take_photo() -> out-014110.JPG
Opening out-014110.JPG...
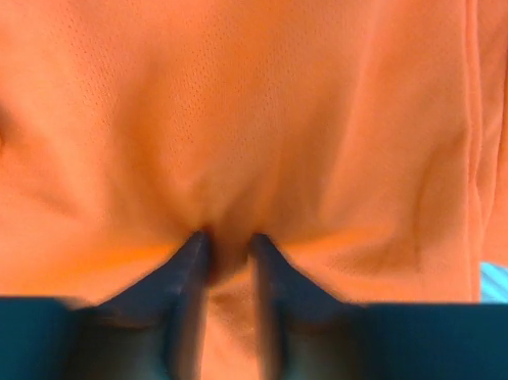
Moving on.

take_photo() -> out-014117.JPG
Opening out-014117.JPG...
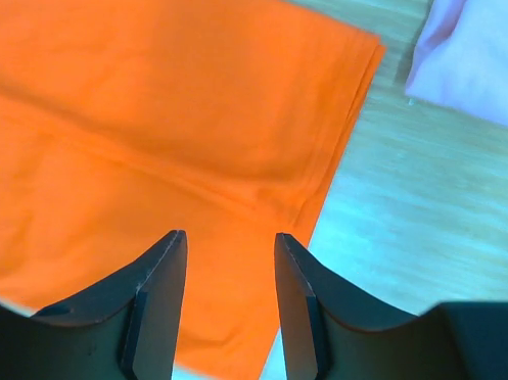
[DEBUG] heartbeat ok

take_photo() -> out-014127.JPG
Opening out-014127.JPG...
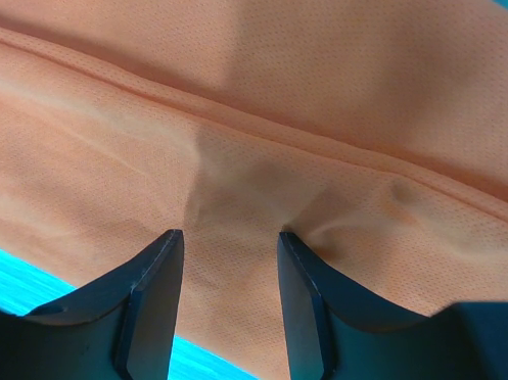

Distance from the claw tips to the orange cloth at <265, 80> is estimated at 6 centimeters.
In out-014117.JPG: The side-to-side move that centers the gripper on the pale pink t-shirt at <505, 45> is 16 centimeters right.
